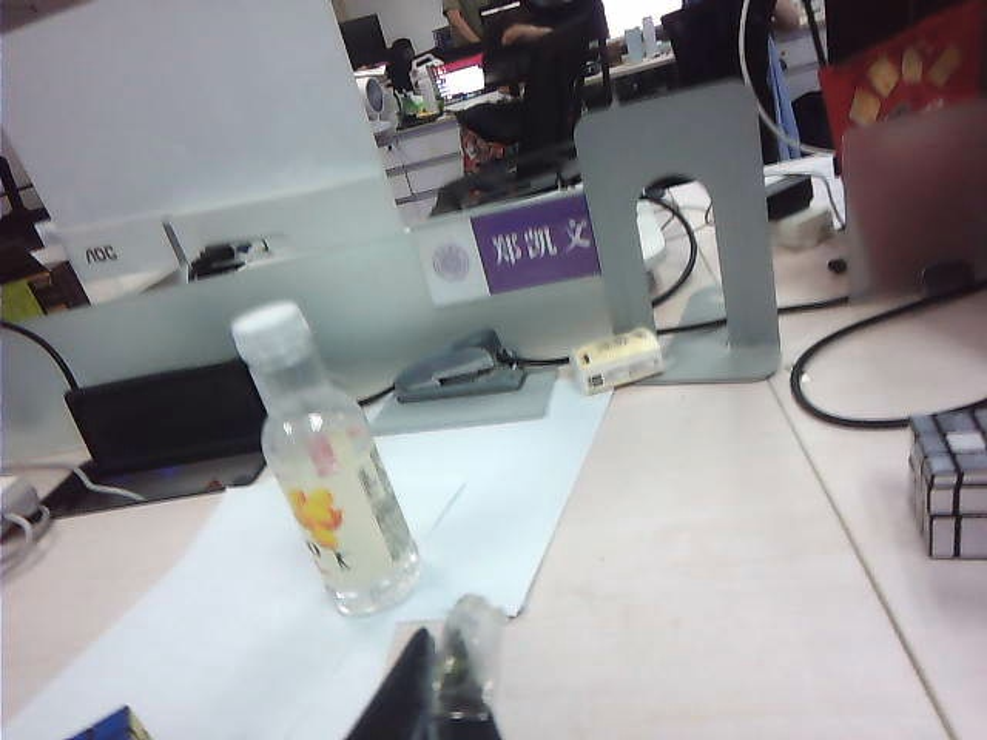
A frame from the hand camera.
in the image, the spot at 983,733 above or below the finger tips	below
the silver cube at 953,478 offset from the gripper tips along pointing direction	22.3 cm
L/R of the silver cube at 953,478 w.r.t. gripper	right
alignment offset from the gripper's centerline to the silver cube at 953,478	right 23.7 cm and down 15.7 cm
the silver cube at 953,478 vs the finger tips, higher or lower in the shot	higher
